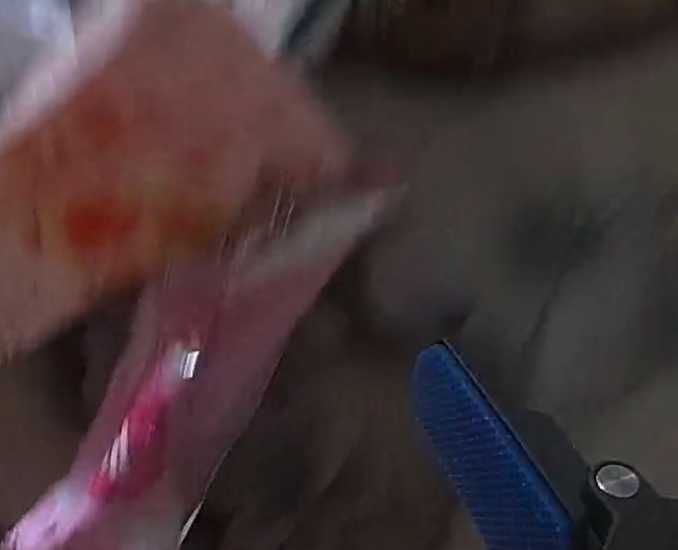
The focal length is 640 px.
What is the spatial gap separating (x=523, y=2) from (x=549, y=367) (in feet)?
0.39

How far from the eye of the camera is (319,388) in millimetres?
198

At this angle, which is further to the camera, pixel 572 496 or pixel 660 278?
pixel 660 278

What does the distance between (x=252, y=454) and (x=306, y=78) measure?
12.6 cm

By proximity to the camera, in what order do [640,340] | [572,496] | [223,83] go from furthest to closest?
[640,340]
[223,83]
[572,496]

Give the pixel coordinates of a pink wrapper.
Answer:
[145, 487]

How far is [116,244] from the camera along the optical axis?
0.587 feet

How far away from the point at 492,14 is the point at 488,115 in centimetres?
3.6

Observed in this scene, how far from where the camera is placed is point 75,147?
159 mm

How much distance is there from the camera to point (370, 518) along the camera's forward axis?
0.625ft

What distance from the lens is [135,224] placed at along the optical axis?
0.575 ft

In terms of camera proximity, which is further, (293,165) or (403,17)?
(403,17)

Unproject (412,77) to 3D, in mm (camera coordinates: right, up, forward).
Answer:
(26, 63, 203)

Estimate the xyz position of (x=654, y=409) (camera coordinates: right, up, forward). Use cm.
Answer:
(10.0, -4.4, 17.9)

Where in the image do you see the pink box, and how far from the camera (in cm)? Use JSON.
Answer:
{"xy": [124, 185], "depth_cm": 16.8}

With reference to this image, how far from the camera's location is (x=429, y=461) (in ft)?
0.63

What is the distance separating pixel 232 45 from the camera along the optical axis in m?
0.16

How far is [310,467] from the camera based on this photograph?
0.20 meters

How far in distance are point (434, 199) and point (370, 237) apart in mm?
23
